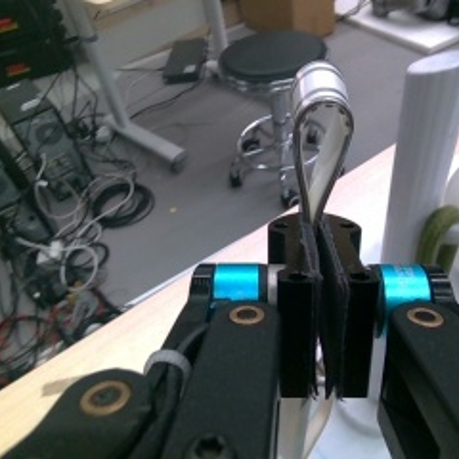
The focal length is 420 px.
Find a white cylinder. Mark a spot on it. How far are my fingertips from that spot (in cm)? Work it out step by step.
Where the fingertips would meet: at (305, 257), depth ≈ 11.4 cm
White cylinder: at (440, 73), depth ≈ 12.2 cm
Forward = object depth - fingertip depth = 12.2 - 11.4 = 0.8 cm
Right of the fingertips ≈ 4.1 cm
Down from the fingertips ≈ -5.3 cm
Straight-line distance = √(forward² + right² + down²) = √(0.8² + 4.1² + (-5.3)²) = 6.7 cm
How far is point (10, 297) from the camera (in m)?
1.273
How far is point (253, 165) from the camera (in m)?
1.482
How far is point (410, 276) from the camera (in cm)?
8.4
